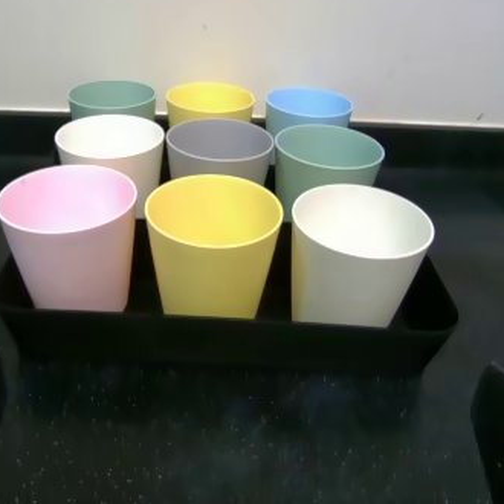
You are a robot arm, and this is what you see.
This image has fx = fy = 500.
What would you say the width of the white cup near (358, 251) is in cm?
6.3

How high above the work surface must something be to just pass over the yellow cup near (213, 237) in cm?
8.9

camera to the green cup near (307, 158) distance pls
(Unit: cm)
37.9

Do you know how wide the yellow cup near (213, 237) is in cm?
6.5

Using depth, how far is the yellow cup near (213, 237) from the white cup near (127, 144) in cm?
10.5

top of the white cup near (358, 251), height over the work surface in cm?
8.9

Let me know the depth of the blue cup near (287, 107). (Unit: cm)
44.0

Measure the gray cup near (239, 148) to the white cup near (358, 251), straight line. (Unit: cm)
12.2

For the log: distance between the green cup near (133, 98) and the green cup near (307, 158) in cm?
17.0

